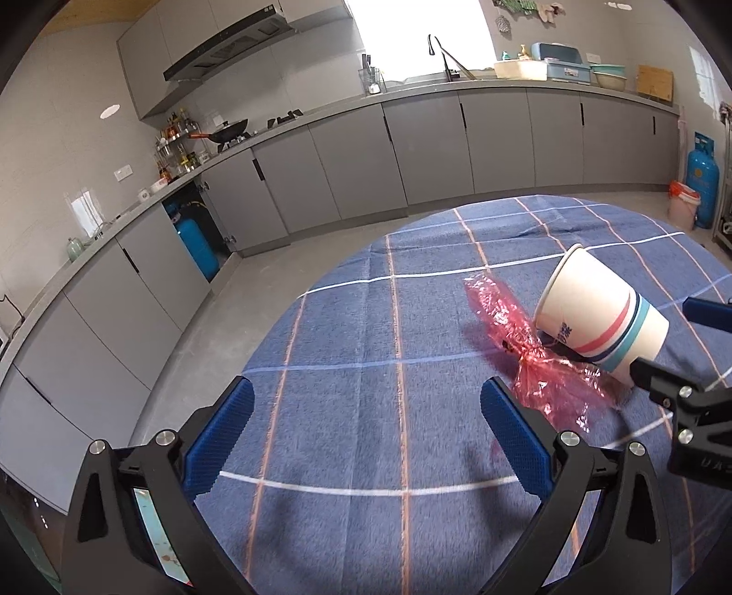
(1) For the surface at (184, 373) and the surface at (476, 286), which is farther from the camera?
Solution: the surface at (184, 373)
(2) nearer the camera? the surface at (175, 204) or the surface at (280, 470)
Solution: the surface at (280, 470)
(3) Quick one: depth of the surface at (573, 283)?
Solution: around 136 millimetres
(4) Camera distance of the surface at (175, 112)?
Solution: around 1615 millimetres
